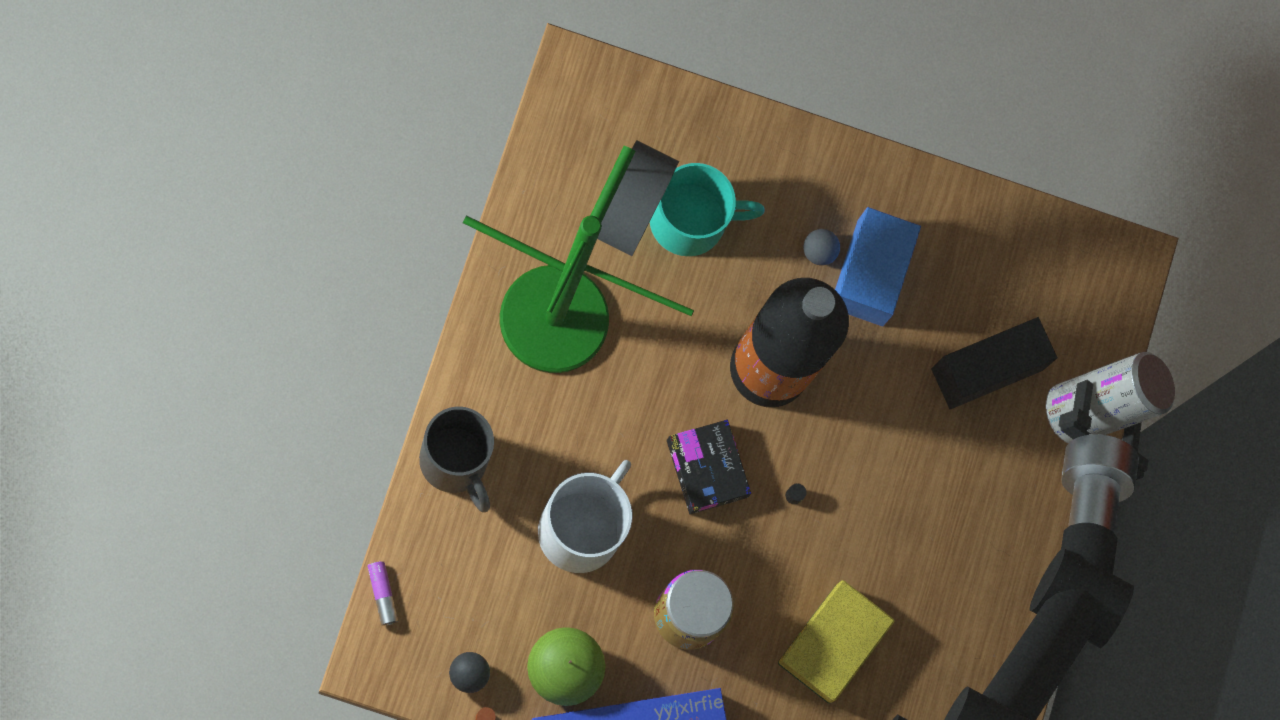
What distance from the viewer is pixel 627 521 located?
10.217 ft

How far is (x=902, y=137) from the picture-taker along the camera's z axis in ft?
14.201

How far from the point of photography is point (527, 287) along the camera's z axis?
324.6cm

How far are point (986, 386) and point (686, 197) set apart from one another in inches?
15.26

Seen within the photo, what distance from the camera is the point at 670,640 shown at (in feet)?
10.408

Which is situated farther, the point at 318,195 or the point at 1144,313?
the point at 318,195

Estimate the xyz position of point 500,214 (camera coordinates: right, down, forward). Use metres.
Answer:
(-0.152, -0.158, 3.275)

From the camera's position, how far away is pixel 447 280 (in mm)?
4205

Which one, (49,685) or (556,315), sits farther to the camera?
(49,685)

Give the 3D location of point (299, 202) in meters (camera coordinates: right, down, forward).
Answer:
(-0.475, -0.220, 4.204)

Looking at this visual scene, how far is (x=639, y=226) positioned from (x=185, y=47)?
1.440 meters

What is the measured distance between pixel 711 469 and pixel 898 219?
34.1cm

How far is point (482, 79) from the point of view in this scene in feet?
14.020

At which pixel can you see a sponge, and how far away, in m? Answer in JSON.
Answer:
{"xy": [836, 642], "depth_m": 3.184}

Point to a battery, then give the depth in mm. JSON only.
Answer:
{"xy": [382, 593], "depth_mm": 3154}

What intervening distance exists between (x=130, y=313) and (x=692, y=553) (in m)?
1.224

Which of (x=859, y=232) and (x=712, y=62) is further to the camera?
(x=712, y=62)

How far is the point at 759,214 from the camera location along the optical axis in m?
3.261

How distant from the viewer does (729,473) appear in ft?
10.547
